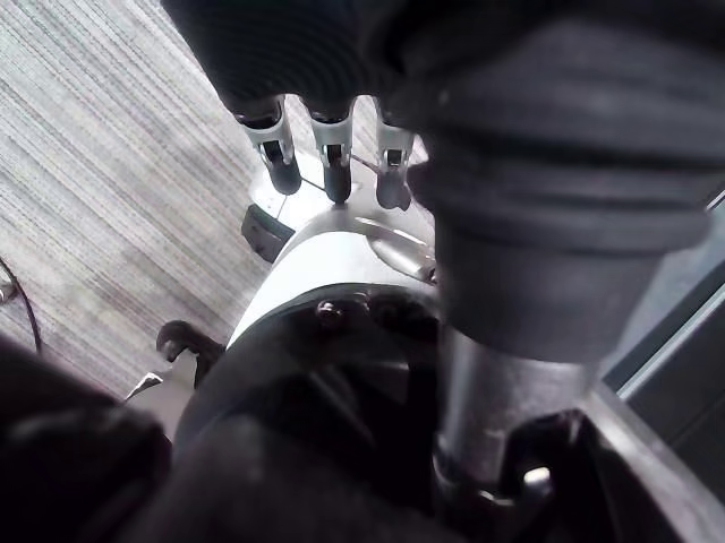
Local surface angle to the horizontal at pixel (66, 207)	0 degrees
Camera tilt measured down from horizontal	76 degrees
